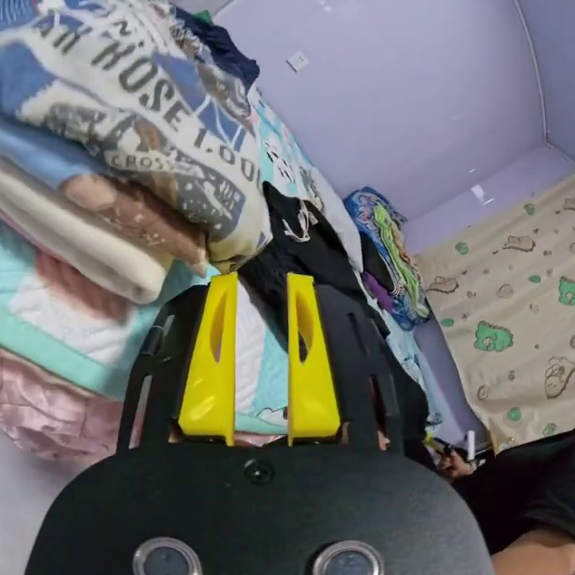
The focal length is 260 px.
| viewer distance to pixel (231, 58) | 484 mm. |
| viewer distance to pixel (115, 236) | 106 mm. |
| viewer distance to pixel (332, 74) | 1306 mm. |
| viewer distance to pixel (356, 100) | 1443 mm. |
| viewer distance to pixel (153, 183) | 102 mm. |
